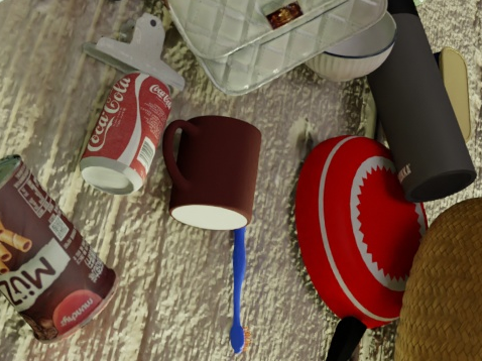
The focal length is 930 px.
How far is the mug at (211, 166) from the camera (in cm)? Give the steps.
Opposite edges: (211, 115), (212, 230)
Physical size ≈ 10.2 cm
Size in the image = √((212 - 211)² + (230 - 115)²) = 115 px
Depth = focal length · physical size / size in the image = 930 · 10.2 / 115 = 82.5 cm
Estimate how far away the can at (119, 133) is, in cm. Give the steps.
Opposite edges: (148, 75), (104, 192)
Physical size ≈ 10.5 cm
Size in the image = √((148 - 104)² + (192 - 75)²) = 125 px
Depth = focal length · physical size / size in the image = 930 · 10.5 / 125 = 78.1 cm
